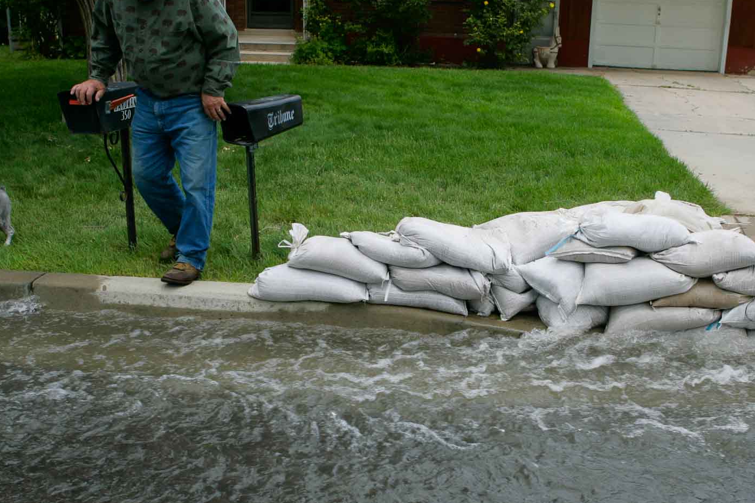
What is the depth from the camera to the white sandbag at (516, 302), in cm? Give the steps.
Edge pixels: (492, 296), (536, 296)
Physical span across the line of sight ≈ 23.5 cm
Span in pixels = 536 − 492 = 44 px
Focal length ≈ 870 px
Depth = focal length × physical span ÷ span in pixels = 870 × 23.5 ÷ 44 = 464.7 cm
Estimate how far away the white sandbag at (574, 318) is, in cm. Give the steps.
Edge pixels: (536, 307), (607, 320)
Physical span across the line of sight ≈ 37.7 cm
Span in pixels = √((607 − 536)² + (320 − 307)²) = 72 px
Depth = focal length × physical span ÷ span in pixels = 870 × 37.7 ÷ 72 = 455.5 cm
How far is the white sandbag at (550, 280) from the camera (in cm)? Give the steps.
Edge pixels: (516, 269), (581, 285)
Physical span across the line of sight ≈ 35.0 cm
Span in pixels = √((581 − 516)² + (285 − 269)²) = 67 px
Depth = focal length × physical span ÷ span in pixels = 870 × 35.0 ÷ 67 = 454.5 cm
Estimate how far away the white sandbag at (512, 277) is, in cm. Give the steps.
Edge pixels: (510, 265), (528, 290)
Physical span across the line of sight ≈ 16.3 cm
Span in pixels = √((528 − 510)² + (290 − 265)²) = 31 px
Depth = focal length × physical span ÷ span in pixels = 870 × 16.3 ÷ 31 = 457.5 cm
